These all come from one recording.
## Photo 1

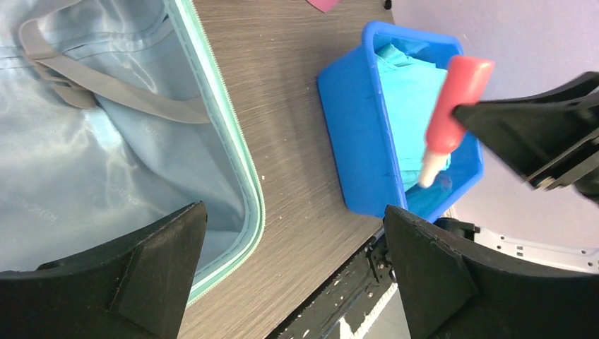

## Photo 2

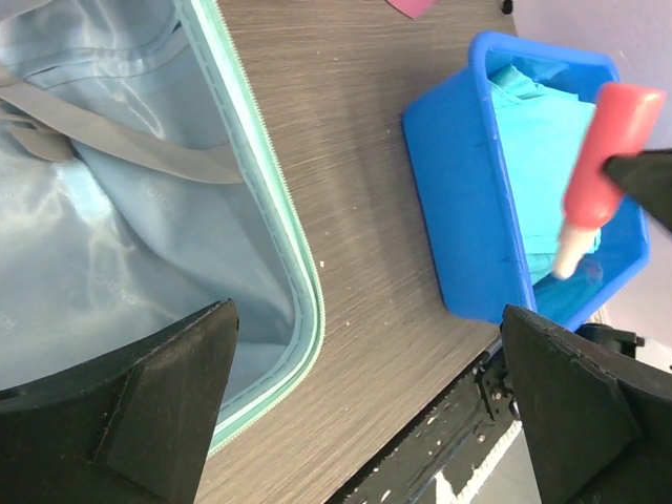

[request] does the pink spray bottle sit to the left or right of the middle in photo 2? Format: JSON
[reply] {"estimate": "right"}
